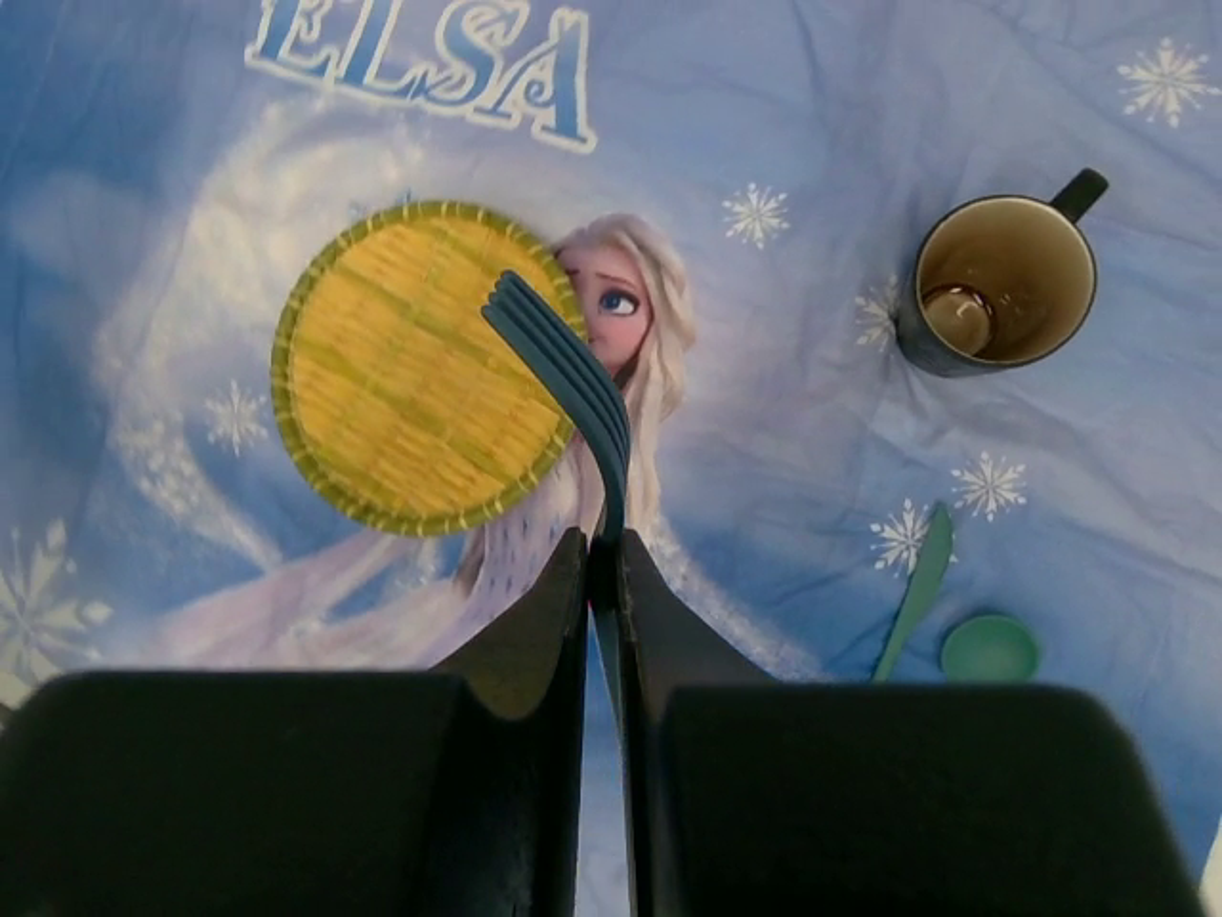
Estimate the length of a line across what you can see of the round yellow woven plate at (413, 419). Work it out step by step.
Real size ≈ 17.6 cm
Edge pixels: (405, 534), (444, 204)
Size in pixels = √((444 - 405)² + (534 - 204)²) = 332 px
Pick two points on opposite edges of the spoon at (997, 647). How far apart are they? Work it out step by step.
Real size ≈ 4.2 cm
Edge pixels: (944, 647), (1037, 647)
Size in pixels = 1037 - 944 = 93 px
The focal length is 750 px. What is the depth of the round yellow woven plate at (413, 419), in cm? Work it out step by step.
Depth = focal length × real size / size in pixels = 750 × 17.6 / 332 = 39.8 cm
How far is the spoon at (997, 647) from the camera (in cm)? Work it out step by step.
Depth = focal length × real size / size in pixels = 750 × 4.2 / 93 = 33.9 cm
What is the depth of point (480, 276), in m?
0.400
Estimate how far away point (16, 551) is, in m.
0.455
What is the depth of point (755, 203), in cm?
38.5
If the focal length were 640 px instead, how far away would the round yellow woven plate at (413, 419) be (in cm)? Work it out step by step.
Depth = focal length × real size / size in pixels = 640 × 17.6 / 332 = 33.9 cm
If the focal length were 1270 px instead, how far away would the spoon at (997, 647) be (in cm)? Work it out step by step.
Depth = focal length × real size / size in pixels = 1270 × 4.2 / 93 = 57.4 cm
